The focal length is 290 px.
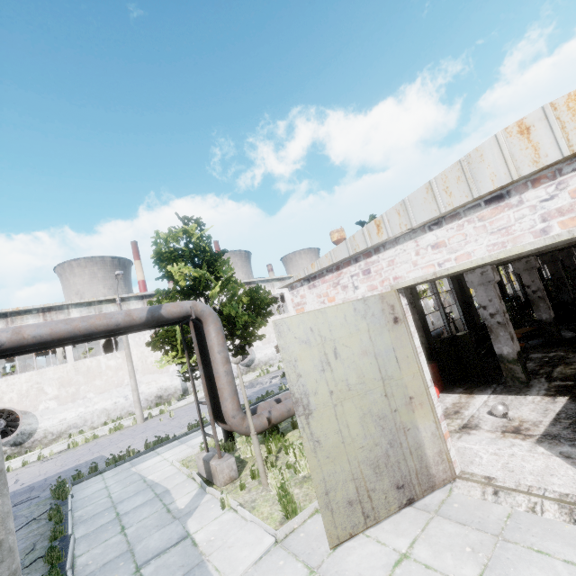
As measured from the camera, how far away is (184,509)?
24.0 feet

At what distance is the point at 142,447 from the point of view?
545 inches

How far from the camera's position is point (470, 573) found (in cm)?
386

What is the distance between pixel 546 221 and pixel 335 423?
15.0 ft

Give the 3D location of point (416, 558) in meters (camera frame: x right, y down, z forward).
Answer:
(1.91, 4.02, 4.29)

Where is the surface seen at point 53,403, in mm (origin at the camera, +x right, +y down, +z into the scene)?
(-16955, 8364, 20828)

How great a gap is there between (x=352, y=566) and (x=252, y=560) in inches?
69.7

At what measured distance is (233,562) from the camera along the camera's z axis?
16.7 ft

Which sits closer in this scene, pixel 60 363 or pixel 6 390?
pixel 6 390

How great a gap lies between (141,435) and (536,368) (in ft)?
62.6

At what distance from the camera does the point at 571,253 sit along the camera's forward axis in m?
20.8

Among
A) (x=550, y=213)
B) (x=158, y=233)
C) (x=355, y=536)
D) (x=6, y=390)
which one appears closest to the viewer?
(x=550, y=213)

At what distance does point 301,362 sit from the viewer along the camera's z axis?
520 centimetres

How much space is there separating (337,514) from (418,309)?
9624 millimetres

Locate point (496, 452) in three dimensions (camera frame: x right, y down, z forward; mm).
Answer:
(4437, 3498, 6133)

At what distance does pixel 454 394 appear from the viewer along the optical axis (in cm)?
990

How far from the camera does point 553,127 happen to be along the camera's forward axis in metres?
3.84

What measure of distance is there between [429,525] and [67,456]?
19.2 meters

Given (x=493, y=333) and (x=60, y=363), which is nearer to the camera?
(x=493, y=333)

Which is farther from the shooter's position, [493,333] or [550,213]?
[493,333]

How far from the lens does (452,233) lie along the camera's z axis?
518 cm

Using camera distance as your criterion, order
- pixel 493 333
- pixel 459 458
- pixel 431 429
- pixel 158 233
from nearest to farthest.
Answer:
1. pixel 431 429
2. pixel 459 458
3. pixel 493 333
4. pixel 158 233

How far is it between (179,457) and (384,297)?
989 cm
